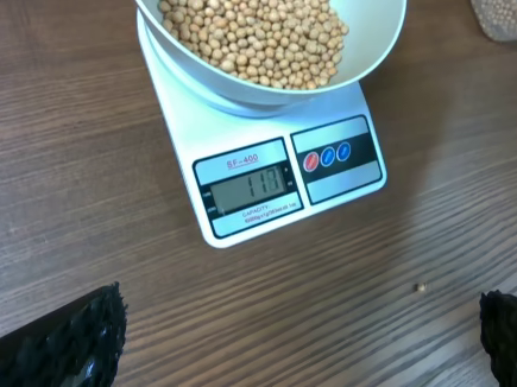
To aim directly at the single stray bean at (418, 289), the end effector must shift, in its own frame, down.
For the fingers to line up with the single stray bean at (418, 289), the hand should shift 89 mm to the right.
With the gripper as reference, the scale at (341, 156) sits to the right.
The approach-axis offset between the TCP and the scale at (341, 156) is 205 mm.
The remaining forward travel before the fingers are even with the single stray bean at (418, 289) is 177 mm.
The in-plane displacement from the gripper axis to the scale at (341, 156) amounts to 22 mm to the right and 47 mm down.
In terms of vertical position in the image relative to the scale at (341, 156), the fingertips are further down.
